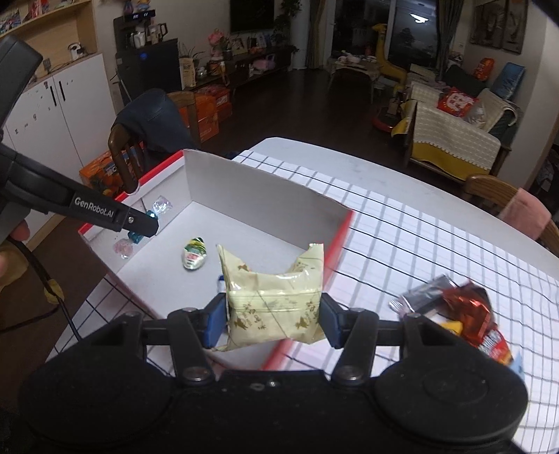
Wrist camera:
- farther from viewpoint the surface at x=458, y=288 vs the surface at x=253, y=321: the surface at x=458, y=288
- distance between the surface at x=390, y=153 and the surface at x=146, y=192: 209.8 cm
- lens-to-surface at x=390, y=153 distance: 196.3 cm
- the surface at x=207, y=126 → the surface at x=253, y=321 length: 212.0 cm
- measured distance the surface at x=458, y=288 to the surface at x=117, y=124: 93.4 cm
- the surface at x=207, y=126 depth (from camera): 194.4 cm
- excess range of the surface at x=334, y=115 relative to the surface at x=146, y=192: 209.6 cm
